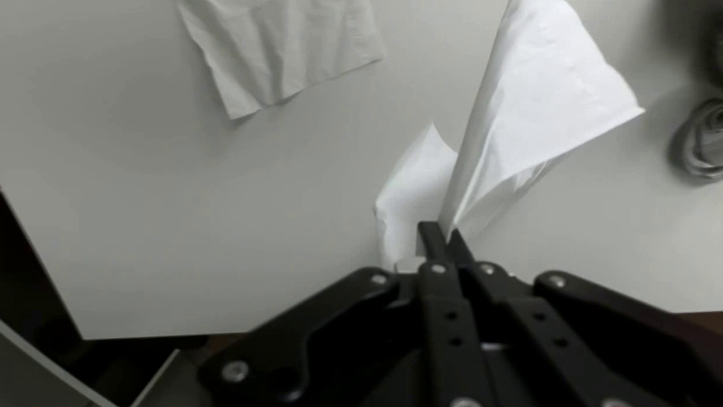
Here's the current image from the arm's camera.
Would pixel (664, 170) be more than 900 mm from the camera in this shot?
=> No.
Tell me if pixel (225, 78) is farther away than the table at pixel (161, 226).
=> No.
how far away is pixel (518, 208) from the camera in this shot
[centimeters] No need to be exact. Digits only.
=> 55
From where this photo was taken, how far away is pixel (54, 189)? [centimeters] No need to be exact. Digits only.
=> 65
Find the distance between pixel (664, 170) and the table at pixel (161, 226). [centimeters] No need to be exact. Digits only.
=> 68
